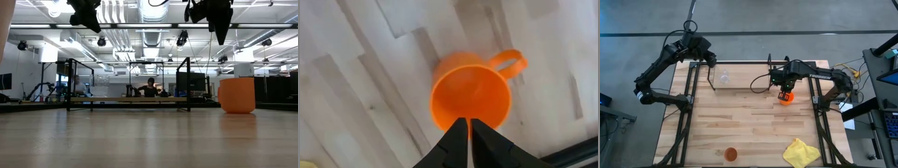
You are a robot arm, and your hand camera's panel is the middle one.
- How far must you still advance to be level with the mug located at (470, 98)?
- 184 millimetres
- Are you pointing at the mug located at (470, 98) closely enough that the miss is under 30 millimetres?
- no
